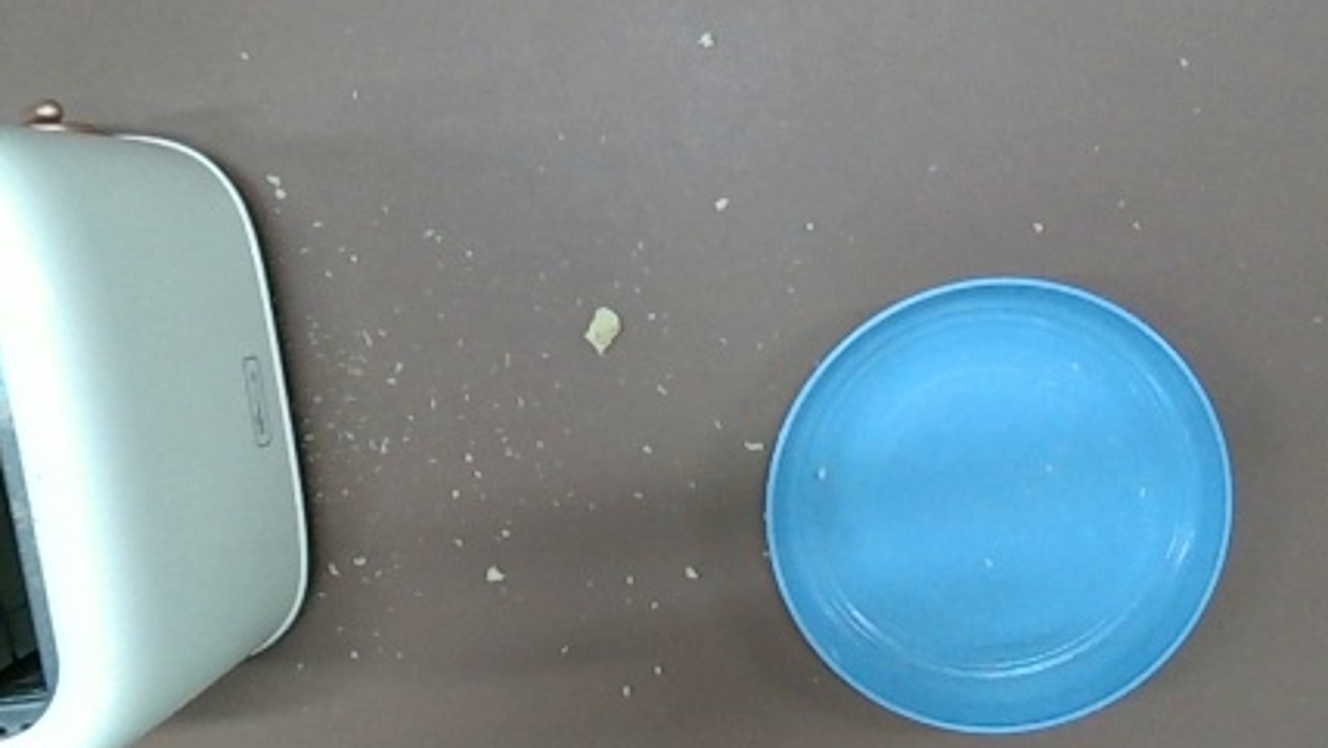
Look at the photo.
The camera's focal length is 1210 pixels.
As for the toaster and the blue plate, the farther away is the blue plate.
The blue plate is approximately 198 millimetres in width.
